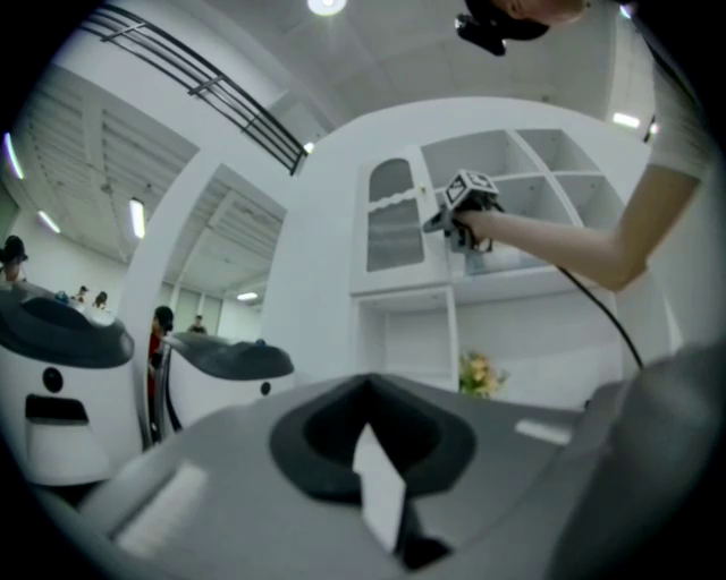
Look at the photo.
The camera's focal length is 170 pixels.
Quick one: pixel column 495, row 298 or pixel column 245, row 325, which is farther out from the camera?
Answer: Pixel column 245, row 325.
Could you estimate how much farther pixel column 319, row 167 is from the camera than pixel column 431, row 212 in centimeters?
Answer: 109.6 cm.
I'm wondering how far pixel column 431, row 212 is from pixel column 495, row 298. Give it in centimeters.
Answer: 35.2 cm.
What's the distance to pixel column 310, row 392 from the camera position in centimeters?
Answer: 7.5 cm.
